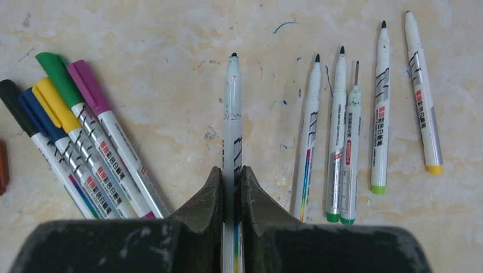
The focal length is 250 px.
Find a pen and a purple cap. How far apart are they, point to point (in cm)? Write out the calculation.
Pen: at (426, 116), depth ≈ 19.0 cm
Purple cap: at (77, 68), depth ≈ 16.8 cm
Gap in the image plane ≈ 25.9 cm
Depth gap = 19.0 - 16.8 = 2.2 cm
Distance = √(gap in the image plane² + depth gap²) = √(25.9² + 2.2²) = 26.0 cm
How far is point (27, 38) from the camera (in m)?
0.176
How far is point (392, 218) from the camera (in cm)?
20.0
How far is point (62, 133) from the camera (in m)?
0.172
